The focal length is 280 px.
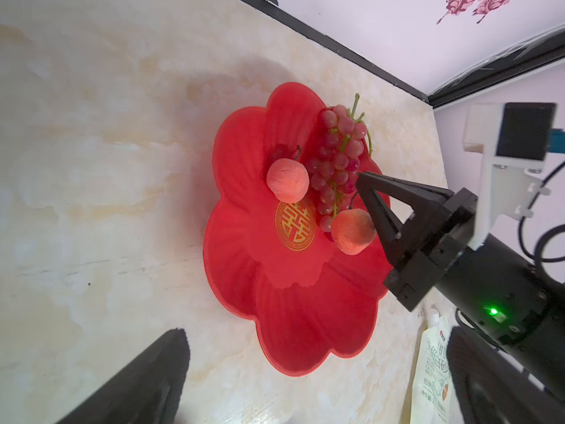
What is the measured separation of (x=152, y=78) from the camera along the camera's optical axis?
232mm

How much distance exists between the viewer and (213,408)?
235mm

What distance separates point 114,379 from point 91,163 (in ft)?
0.541

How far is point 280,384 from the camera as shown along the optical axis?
0.276 meters

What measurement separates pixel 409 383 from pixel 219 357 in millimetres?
326

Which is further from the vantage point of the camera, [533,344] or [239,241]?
[239,241]

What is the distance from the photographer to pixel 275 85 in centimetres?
31.7

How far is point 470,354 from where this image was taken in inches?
3.08

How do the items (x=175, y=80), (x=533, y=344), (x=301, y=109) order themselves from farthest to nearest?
(x=301, y=109) > (x=175, y=80) > (x=533, y=344)

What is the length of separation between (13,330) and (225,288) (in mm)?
111

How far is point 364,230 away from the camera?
0.811 ft

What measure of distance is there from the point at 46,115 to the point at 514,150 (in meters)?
0.294

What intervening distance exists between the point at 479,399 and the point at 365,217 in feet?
0.600

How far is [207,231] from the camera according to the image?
0.192m

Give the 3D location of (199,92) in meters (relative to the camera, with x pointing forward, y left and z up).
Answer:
(0.256, 0.075, 0.103)

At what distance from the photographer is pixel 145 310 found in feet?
0.697

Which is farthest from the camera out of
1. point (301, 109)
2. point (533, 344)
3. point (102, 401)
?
point (301, 109)

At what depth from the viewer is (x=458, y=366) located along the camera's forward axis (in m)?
0.088

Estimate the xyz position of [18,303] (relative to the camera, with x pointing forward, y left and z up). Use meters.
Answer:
(0.176, 0.144, -0.046)

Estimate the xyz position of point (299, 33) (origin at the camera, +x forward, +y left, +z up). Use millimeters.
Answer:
(376, -25, 240)

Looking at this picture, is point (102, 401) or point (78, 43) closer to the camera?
point (102, 401)

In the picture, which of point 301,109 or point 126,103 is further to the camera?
point 301,109

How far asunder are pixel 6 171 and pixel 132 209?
0.065 metres
